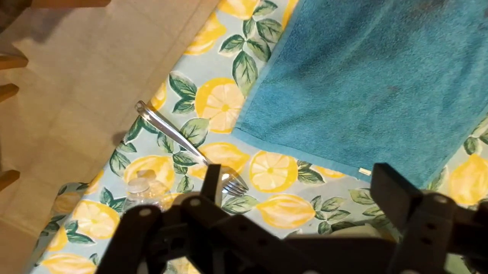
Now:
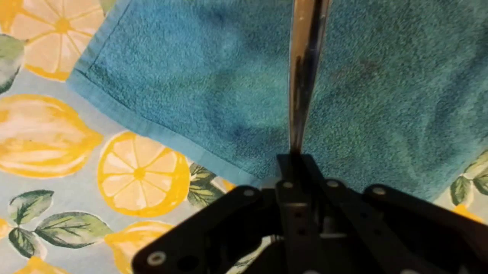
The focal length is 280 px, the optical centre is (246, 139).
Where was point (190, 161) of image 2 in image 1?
[296, 159]
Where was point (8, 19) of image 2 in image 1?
[202, 111]
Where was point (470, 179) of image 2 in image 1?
[477, 137]
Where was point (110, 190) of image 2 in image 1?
[256, 181]
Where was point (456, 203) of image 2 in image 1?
[470, 153]
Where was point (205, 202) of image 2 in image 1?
[307, 179]
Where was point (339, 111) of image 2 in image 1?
[379, 117]
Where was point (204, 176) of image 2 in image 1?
[305, 166]
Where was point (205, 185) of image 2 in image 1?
[306, 170]
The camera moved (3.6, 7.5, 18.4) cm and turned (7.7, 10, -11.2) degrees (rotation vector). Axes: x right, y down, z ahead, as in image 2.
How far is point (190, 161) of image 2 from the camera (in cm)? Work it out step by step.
Match in image 1: (296, 159)
Lens distortion: small
Corrected for the turn = (296, 159) rotated by (-7.7, -10, 11.2) degrees = (239, 201)
Disparity in x = 239 - 190 = 49 px
Pixels from centre = 239 - 246 = -7 px
Depth = (focal length · move right - pixels from centre · move ahead) / disparity = (280 · 3.6 - (-7) · 18.4) / 49 = (1008 - (-128.8)) / 49 = 1136.8 / 49 = 23.2 cm
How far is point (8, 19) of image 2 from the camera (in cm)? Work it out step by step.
Match in image 1: (202, 111)
Lens distortion: small
Corrected for the turn = (202, 111) rotated by (-7.7, -10, 11.2) degrees = (154, 135)
Disparity in x = 154 - 8 = 146 px
Pixels from centre = 154 - 246 = -92 px
Depth = (focal length · move right - pixels from centre · move ahead) / disparity = (280 · 3.6 - (-92) · 18.4) / 146 = (1008 - (-1692.8)) / 146 = 2700.8 / 146 = 18.5 cm
